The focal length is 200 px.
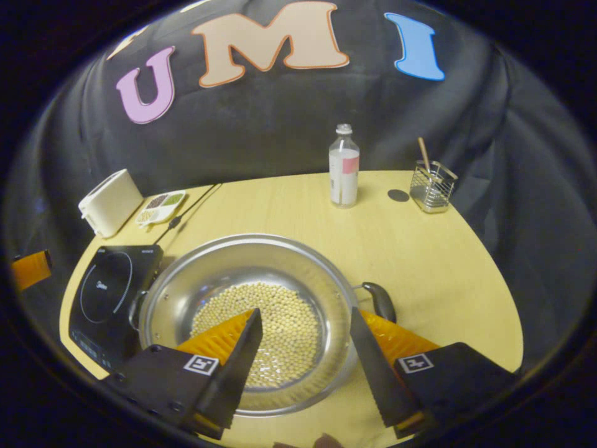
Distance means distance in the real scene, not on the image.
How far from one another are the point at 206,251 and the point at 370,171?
50.8 centimetres

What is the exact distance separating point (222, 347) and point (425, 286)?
0.979 feet

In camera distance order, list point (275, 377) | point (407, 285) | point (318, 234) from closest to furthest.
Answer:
point (275, 377)
point (407, 285)
point (318, 234)

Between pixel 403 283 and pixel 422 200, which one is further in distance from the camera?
pixel 422 200

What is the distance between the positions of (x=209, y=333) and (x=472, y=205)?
0.918 meters

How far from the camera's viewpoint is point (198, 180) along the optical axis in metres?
0.580

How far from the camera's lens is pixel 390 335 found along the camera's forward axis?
0.090 meters

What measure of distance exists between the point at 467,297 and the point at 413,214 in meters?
0.236

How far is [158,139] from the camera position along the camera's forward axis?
44.7 cm

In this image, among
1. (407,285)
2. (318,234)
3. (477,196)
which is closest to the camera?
(407,285)

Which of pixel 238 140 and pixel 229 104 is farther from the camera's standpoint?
pixel 238 140

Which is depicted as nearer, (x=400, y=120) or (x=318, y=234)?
(x=318, y=234)

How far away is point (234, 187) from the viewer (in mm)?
563

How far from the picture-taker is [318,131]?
0.467 meters

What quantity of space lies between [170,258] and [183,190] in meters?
0.300

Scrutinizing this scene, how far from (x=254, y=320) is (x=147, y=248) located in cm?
33.4

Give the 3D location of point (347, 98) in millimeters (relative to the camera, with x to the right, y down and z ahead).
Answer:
(116, -350, 389)

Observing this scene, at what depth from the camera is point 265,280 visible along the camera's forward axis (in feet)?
0.957

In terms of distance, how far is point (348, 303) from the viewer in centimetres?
18.5

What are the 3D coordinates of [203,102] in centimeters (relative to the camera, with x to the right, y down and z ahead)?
(-25.4, -36.3, 39.2)

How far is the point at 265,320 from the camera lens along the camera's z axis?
246 mm

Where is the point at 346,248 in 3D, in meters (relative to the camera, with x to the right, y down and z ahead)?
(0.083, 0.049, 0.339)

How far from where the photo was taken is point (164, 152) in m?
0.483
